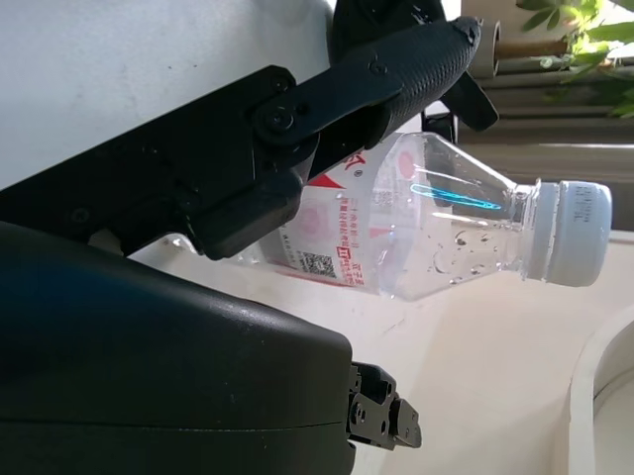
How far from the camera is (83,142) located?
0.468 feet

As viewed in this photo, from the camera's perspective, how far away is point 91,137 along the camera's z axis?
0.145 metres

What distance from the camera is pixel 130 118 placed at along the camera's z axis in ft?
0.516

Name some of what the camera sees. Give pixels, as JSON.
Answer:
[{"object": "bottle", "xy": [426, 233]}]

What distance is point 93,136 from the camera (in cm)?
14.5
